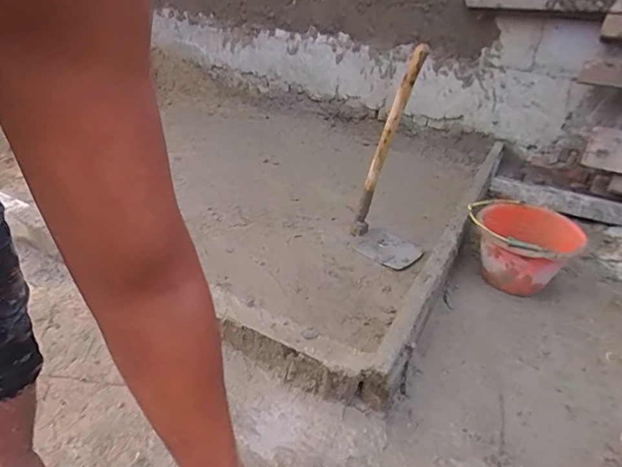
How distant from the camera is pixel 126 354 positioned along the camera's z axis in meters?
0.35

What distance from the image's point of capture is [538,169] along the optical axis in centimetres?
236.6

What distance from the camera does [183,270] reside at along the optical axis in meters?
0.34

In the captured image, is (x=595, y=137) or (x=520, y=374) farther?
(x=595, y=137)

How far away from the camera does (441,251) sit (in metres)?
1.20

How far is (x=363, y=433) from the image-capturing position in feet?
2.77

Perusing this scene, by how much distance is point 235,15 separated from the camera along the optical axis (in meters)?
2.63

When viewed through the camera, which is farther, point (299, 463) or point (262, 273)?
point (262, 273)

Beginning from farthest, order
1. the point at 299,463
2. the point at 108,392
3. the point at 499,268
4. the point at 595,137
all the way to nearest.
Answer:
1. the point at 595,137
2. the point at 499,268
3. the point at 108,392
4. the point at 299,463

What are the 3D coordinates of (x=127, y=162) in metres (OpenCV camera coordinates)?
(-0.116, -0.045, 0.269)

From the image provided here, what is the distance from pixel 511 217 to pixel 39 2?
1.28 m

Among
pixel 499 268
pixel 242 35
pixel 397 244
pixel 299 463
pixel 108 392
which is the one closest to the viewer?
pixel 299 463

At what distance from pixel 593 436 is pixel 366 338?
0.53 meters

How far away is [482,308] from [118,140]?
3.820 feet

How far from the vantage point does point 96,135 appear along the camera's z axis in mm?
243

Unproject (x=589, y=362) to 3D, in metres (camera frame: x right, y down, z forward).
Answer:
(0.725, 0.336, 1.108)

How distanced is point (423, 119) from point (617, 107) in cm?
97.8

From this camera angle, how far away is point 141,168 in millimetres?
282

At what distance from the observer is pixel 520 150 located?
2320 millimetres

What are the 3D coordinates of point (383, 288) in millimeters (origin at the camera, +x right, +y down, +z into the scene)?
(219, 166, 1279)

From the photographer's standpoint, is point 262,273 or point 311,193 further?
point 311,193

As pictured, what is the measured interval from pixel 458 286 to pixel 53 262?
1.18m

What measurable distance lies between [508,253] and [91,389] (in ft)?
3.65
